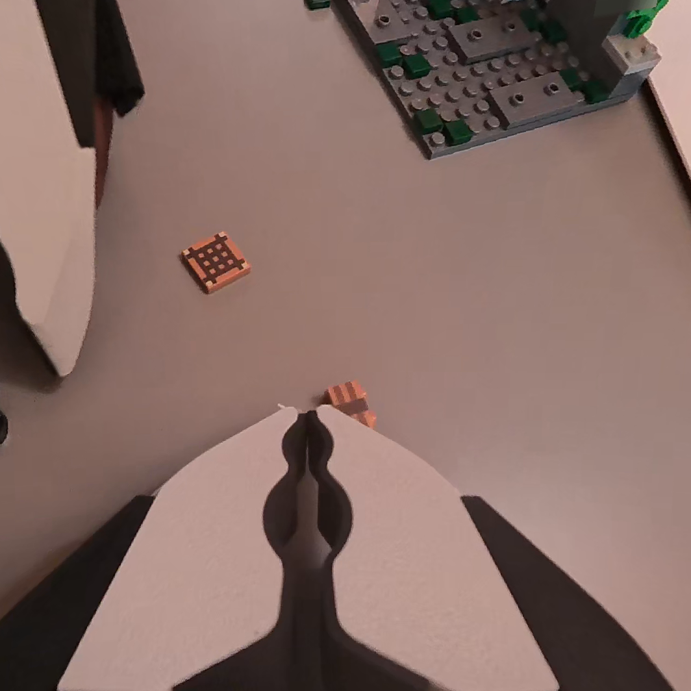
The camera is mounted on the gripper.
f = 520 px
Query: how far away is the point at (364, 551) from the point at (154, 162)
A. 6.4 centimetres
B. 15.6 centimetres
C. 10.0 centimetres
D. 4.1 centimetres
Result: B
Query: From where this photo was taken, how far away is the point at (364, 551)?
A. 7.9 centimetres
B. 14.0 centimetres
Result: A
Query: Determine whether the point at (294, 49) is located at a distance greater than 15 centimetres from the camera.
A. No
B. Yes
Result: B
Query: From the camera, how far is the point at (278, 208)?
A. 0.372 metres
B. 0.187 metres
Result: B
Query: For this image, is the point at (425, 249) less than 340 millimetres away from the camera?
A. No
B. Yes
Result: B
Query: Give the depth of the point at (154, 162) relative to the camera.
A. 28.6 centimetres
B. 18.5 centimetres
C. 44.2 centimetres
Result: B
